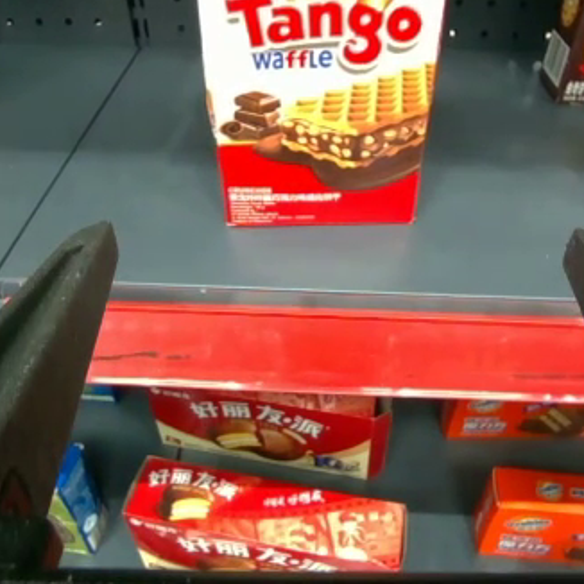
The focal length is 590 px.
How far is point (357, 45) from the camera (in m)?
0.231
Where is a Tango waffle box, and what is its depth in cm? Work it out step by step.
Pixel: (319, 8)
Endpoints: (206, 82), (432, 82)
Span in pixels = 432 − 206 = 226 px
Actual span ≈ 9.3 cm
Depth = focal length × actual span ÷ span in pixels = 590 × 9.3 ÷ 226 = 24.3 cm
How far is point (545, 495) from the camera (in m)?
0.485
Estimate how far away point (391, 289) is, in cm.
25.2
